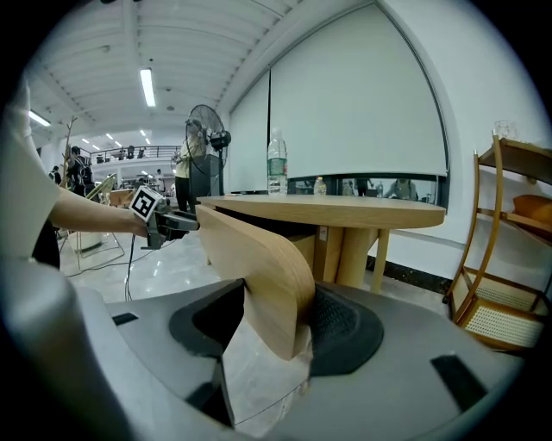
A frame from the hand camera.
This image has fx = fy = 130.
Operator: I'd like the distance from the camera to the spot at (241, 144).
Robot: 2234 mm.
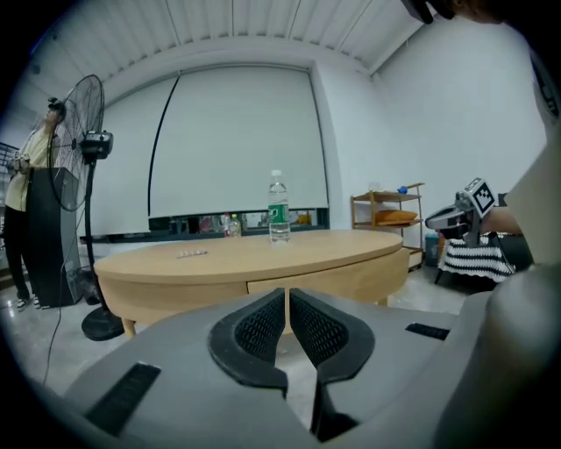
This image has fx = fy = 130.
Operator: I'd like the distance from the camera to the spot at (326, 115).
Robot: 1106 mm.
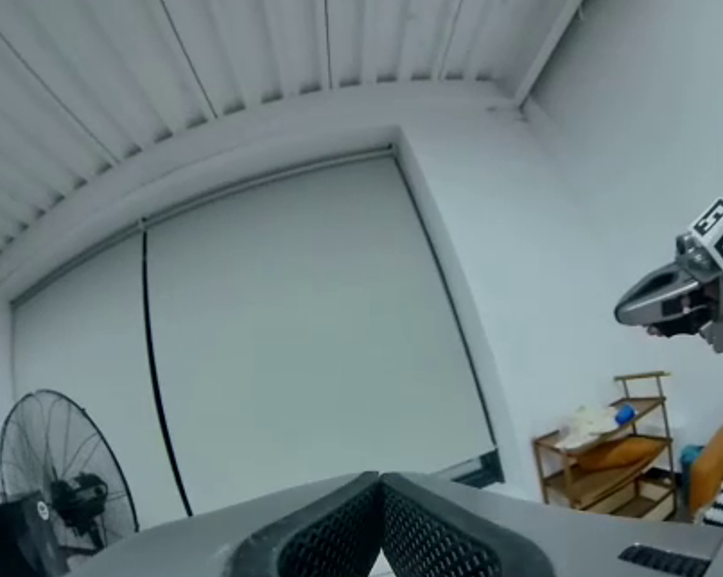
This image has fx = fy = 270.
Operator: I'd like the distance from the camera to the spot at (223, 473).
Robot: 1121 mm.
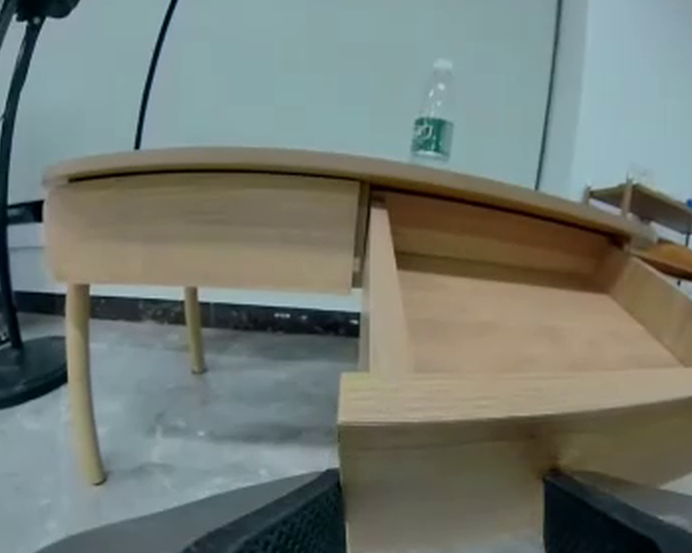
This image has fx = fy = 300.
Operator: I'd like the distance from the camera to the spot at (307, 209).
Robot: 310 mm.
